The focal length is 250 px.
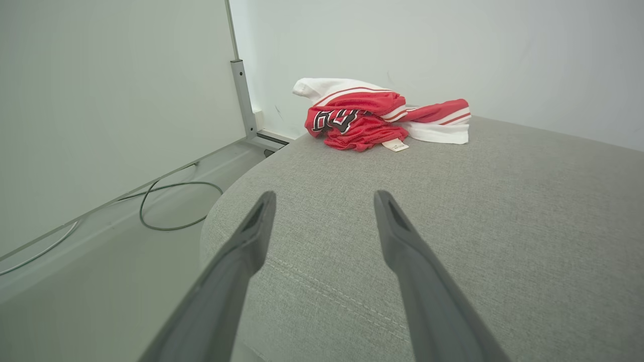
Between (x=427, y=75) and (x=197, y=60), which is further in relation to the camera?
(x=197, y=60)

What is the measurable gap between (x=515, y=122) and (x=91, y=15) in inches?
42.34

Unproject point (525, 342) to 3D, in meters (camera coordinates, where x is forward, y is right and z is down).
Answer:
(0.177, 0.155, 0.114)

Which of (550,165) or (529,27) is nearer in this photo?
(550,165)

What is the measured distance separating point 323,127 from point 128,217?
74.9cm

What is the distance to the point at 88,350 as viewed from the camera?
0.444 meters

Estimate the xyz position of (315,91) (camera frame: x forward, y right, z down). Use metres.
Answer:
(0.415, -0.011, -0.172)

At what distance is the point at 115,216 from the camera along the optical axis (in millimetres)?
759

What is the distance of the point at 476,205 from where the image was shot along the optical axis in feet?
0.878

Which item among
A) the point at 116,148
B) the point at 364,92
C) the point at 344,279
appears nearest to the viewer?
the point at 344,279

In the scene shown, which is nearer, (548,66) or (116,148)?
(548,66)

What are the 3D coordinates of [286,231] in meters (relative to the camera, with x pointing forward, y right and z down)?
(0.273, -0.040, 0.044)

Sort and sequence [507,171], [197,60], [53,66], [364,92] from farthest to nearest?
[197,60]
[53,66]
[364,92]
[507,171]

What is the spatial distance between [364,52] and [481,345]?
0.817 meters

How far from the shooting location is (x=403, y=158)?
1.130ft

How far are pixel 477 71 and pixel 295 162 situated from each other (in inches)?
21.97

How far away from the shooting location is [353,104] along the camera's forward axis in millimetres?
369

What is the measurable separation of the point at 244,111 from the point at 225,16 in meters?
0.320

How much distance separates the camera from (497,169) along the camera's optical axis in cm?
31.1

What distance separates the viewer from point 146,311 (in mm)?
513

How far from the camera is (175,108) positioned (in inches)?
30.47

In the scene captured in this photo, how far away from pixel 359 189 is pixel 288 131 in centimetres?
78.7

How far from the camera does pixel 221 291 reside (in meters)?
0.064
